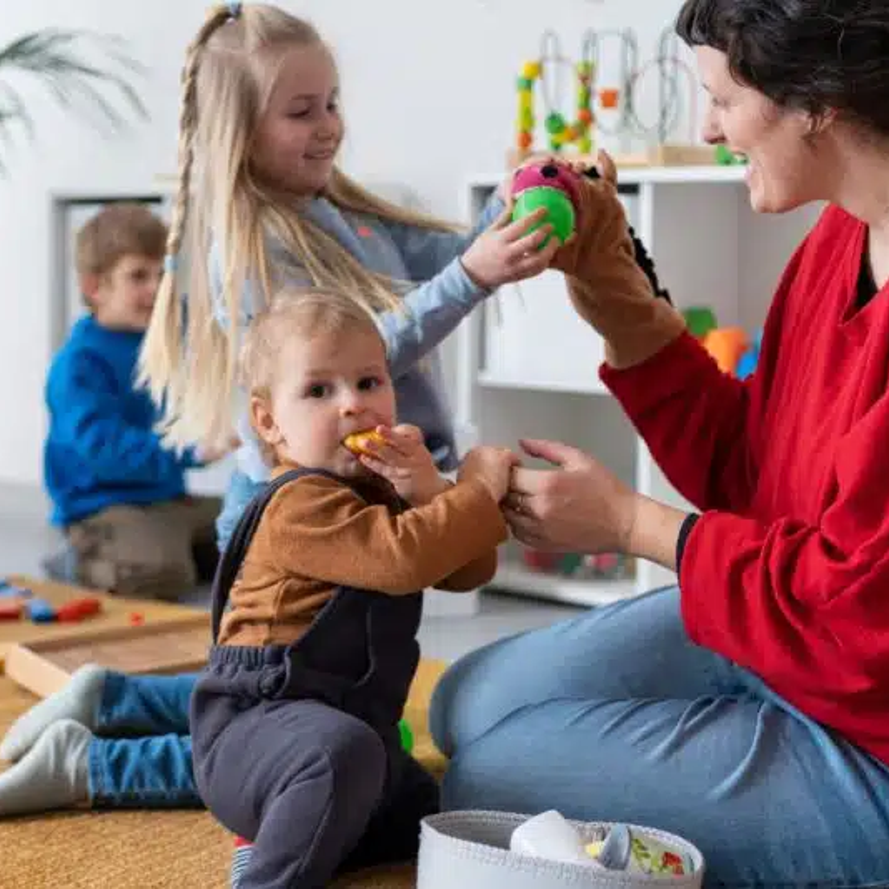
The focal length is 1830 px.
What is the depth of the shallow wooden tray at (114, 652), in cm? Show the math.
Endpoints: (0, 667), (209, 634)
Physical size ≈ 31.6 cm
Size in the image = √((209 − 0)² + (667 − 634)²) = 212 px
Distance from the camera = focal length × physical size ÷ size in the image = 1830 × 31.6 ÷ 212 = 272.8 cm
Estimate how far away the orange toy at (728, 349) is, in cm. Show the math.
Endpoints: (741, 328), (718, 367)
Physical size ≈ 7.7 cm
Size in the image = √((741 − 718)² + (367 − 328)²) = 45 px
Distance from the camera = focal length × physical size ÷ size in the image = 1830 × 7.7 ÷ 45 = 313.1 cm
